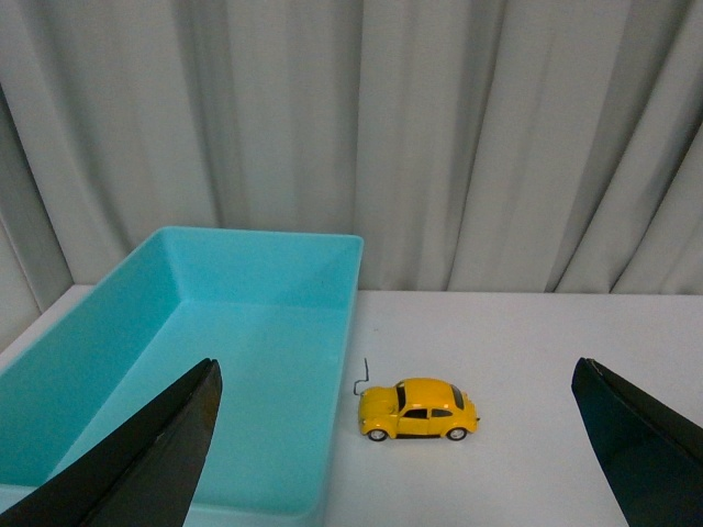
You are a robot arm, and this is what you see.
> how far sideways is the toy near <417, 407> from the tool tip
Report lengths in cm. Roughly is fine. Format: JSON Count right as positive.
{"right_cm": 5}
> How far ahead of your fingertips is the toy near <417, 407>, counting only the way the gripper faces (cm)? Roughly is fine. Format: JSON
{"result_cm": 18}
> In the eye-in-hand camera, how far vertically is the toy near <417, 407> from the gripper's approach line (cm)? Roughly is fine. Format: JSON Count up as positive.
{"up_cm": -22}
